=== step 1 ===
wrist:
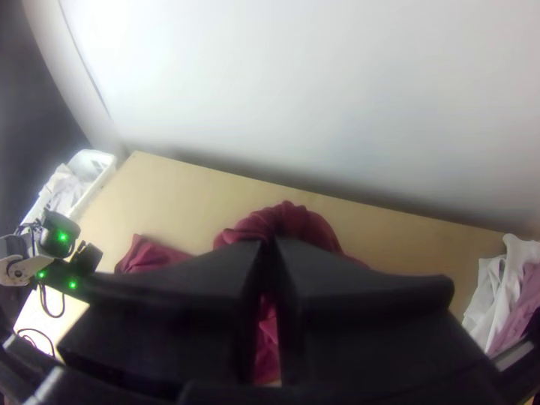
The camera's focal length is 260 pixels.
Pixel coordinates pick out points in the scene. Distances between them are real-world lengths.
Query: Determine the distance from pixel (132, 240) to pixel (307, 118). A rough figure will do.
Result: About 50cm
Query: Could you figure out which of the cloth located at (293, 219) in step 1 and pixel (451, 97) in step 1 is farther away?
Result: Pixel (451, 97) in step 1
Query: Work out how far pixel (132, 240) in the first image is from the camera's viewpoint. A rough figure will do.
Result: About 55cm
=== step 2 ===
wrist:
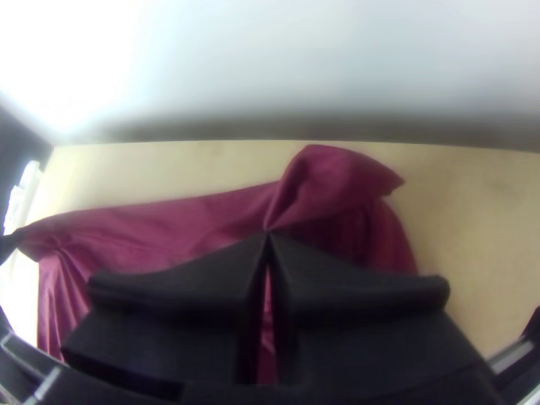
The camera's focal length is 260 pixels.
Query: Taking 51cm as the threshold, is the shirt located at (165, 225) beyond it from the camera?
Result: No
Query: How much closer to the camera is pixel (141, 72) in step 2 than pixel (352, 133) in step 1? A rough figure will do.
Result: 17cm
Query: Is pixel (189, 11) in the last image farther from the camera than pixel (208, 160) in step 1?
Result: No
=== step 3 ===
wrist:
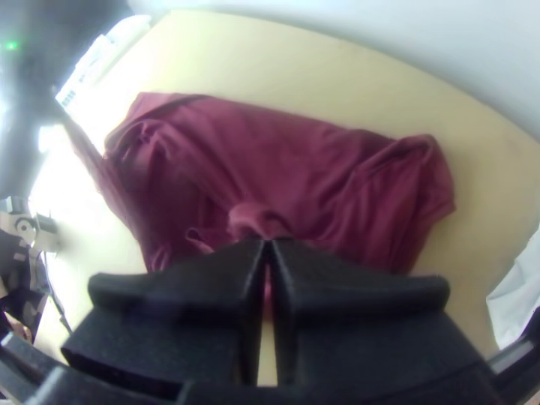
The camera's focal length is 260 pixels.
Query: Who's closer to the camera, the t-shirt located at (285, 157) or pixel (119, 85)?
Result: The t-shirt located at (285, 157)
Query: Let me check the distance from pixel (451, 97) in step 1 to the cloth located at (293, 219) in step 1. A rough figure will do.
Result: About 45cm
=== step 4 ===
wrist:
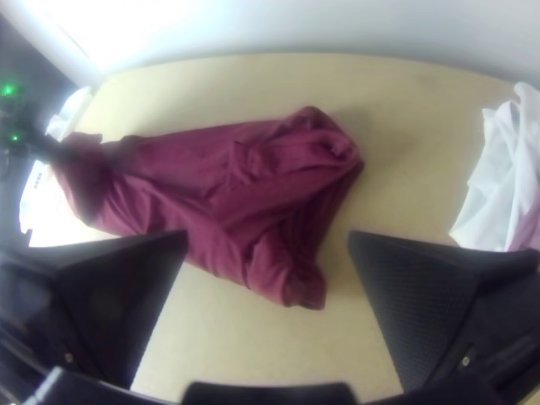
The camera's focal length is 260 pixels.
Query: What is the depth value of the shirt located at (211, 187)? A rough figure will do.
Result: About 34cm
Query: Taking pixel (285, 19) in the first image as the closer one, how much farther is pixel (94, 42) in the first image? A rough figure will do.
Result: About 24cm
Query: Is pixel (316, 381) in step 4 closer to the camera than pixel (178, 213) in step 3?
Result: Yes
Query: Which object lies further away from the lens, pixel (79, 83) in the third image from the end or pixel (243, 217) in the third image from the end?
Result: Pixel (79, 83) in the third image from the end
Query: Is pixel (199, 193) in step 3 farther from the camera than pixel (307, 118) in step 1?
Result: No
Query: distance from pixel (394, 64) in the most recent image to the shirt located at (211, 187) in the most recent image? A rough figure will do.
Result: About 33cm
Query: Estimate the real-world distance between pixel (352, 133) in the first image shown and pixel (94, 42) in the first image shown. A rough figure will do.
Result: About 91cm
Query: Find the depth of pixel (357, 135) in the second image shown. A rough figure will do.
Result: About 39cm
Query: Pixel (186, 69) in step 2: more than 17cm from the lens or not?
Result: Yes
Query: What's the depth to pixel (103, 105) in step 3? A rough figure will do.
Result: About 52cm
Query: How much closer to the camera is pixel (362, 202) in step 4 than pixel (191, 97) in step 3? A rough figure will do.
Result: 12cm
